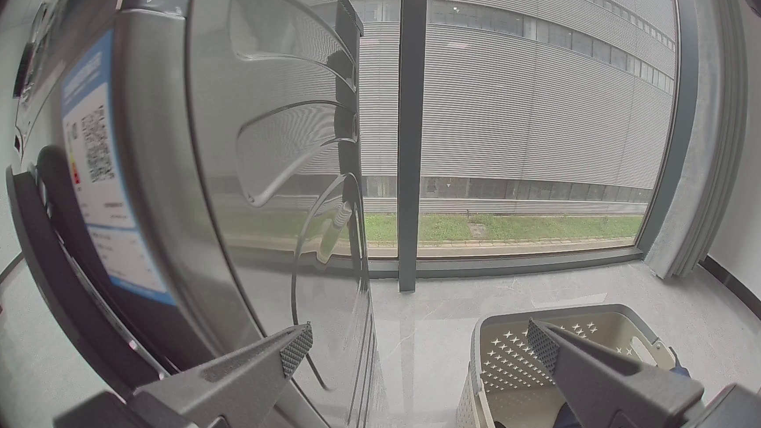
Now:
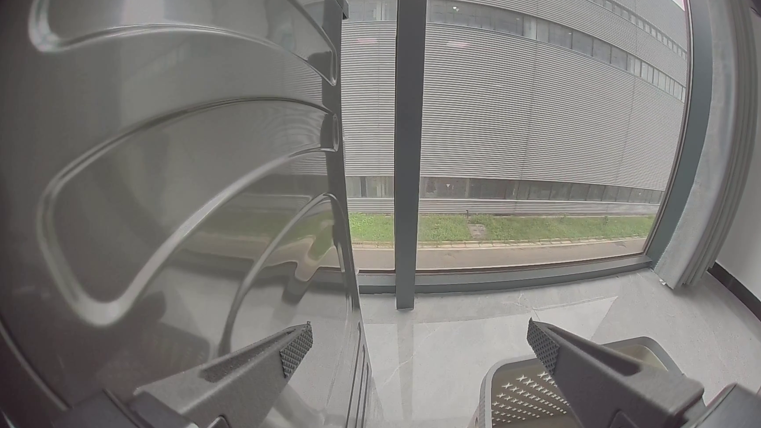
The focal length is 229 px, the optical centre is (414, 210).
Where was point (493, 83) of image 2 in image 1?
[486, 86]
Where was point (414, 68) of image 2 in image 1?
[416, 73]
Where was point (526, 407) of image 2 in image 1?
[517, 371]
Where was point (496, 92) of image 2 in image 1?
[490, 93]
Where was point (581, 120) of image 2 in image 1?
[569, 118]
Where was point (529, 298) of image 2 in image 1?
[522, 284]
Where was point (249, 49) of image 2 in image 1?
[314, 67]
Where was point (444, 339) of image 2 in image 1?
[443, 318]
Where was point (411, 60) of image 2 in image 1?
[413, 66]
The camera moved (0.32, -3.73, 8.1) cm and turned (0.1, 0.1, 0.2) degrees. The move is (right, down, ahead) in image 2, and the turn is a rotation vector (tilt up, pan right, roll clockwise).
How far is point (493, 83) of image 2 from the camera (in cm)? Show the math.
Same point in image 1: (486, 86)
Lens distortion: too large to triangulate
Depth by eye ≈ 65.8 cm
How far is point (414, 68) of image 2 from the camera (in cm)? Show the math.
Same point in image 1: (416, 73)
Lens distortion: too large to triangulate
Depth by eye ≈ 50.2 cm
